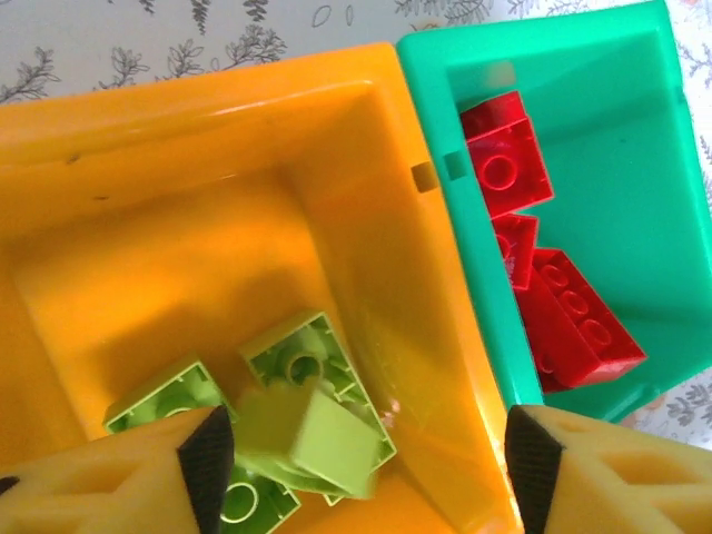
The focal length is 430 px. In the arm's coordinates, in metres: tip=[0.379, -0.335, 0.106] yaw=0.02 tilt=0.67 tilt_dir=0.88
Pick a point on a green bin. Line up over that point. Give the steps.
Green bin: pixel (658, 167)
Spot straight below the gripper: (316, 395)
Gap right in the image ~ 0.140 m
Gap up in the image ~ 0.075 m
Image right, in the arm's axes = (cos(yaw), sin(yaw)) = (cos(0.02), sin(0.02)) = (1.000, 0.020)
Image up, in the arm's axes = (-sin(yaw), cos(yaw)) = (-0.020, 1.000)
Move = gap right * image right + gap up * image up = 0.140 * (1.000, 0.020) + 0.075 * (-0.020, 1.000) = (0.139, 0.078) m
Goal = tip + move = (0.379, -0.335) + (0.139, 0.078) = (0.518, -0.257) m
Length of the move = sqrt(0.139**2 + 0.078**2) = 0.159 m
Lined up before moving (within 0.02 m)? 0.159 >= 0.02, so no
